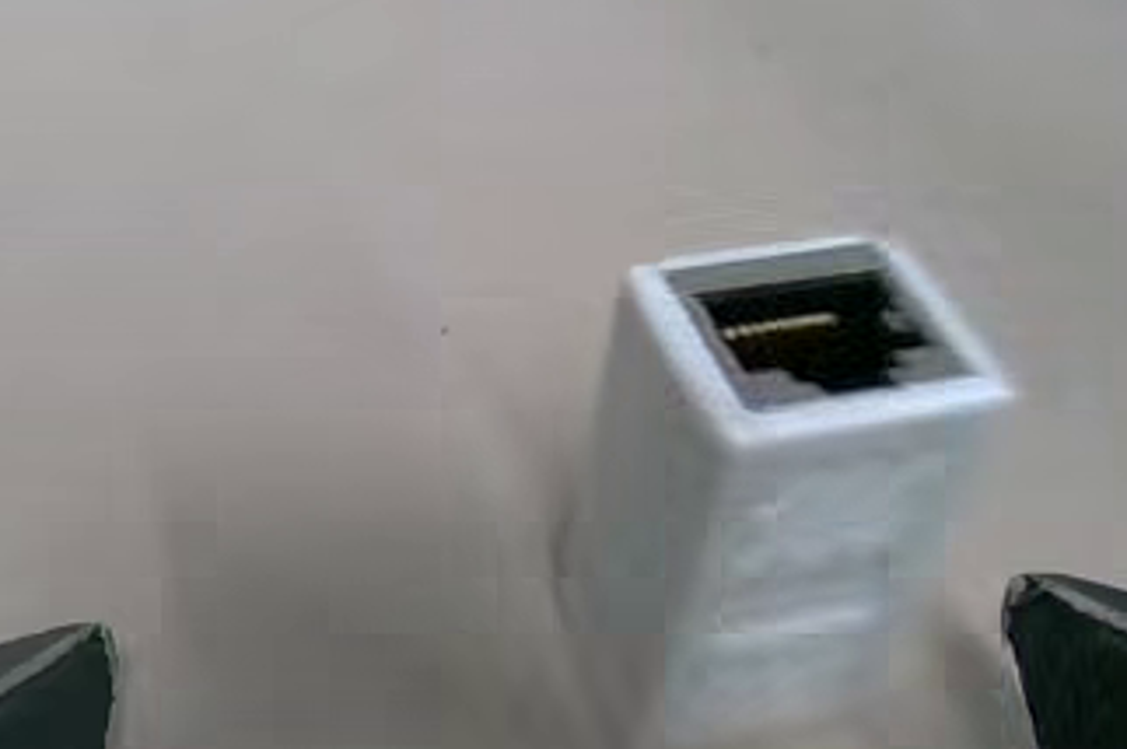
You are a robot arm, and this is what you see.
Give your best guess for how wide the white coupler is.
1.0 inches
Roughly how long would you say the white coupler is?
1.5 inches
